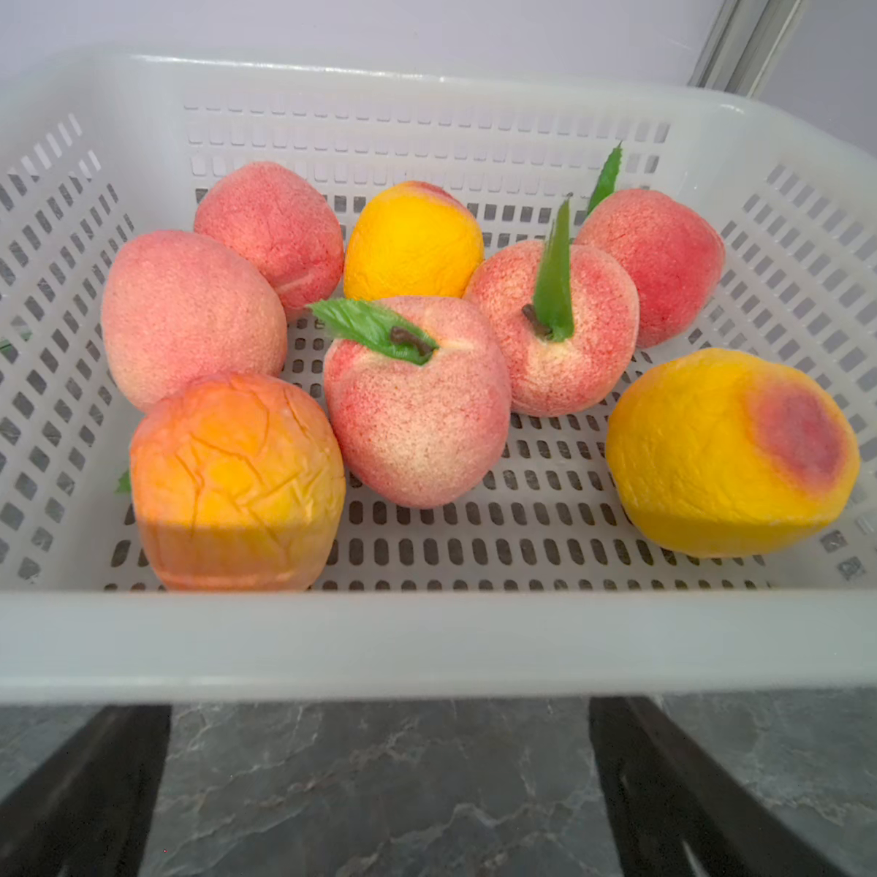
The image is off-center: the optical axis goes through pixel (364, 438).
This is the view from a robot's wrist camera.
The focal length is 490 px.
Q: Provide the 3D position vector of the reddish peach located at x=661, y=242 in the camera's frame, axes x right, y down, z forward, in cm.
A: (12.8, -7.7, 22.0)
